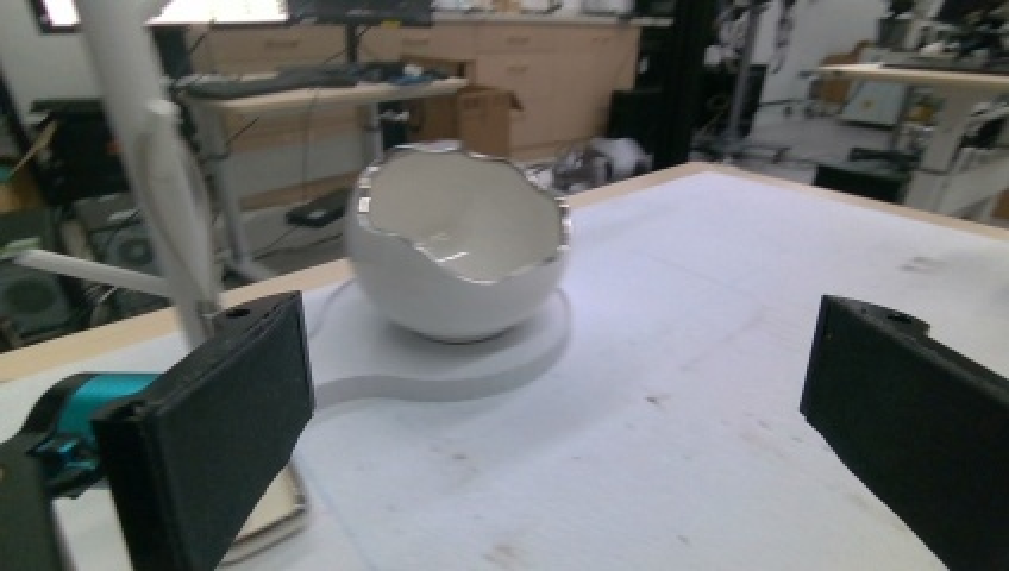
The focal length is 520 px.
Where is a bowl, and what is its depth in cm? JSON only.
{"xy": [458, 255], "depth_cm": 35.7}
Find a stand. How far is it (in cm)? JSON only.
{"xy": [155, 167], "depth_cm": 19.7}
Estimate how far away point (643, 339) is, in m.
0.354
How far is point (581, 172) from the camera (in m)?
2.952
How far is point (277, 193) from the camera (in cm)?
197.8
